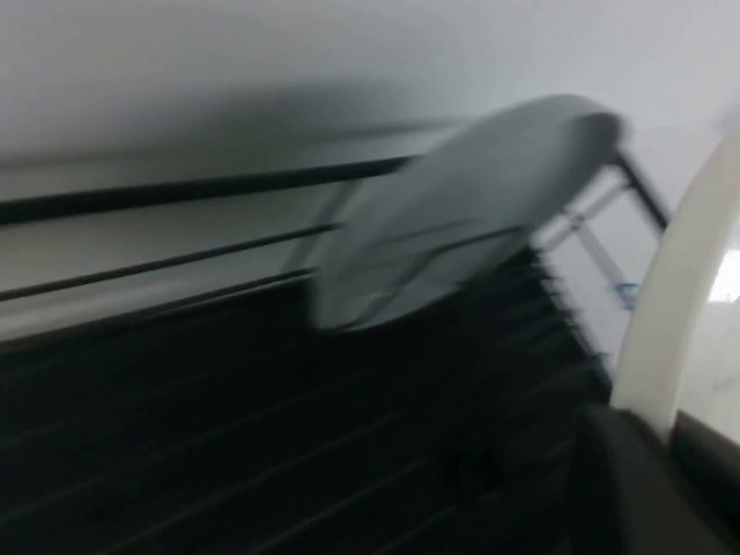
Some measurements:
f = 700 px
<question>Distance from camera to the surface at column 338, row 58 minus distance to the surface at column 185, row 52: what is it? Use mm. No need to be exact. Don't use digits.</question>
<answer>Forty-four millimetres</answer>
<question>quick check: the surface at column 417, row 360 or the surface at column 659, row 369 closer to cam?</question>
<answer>The surface at column 659, row 369</answer>
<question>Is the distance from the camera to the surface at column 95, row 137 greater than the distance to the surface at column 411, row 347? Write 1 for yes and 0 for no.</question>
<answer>0</answer>
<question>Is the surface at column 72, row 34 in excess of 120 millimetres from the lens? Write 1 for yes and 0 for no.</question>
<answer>1</answer>
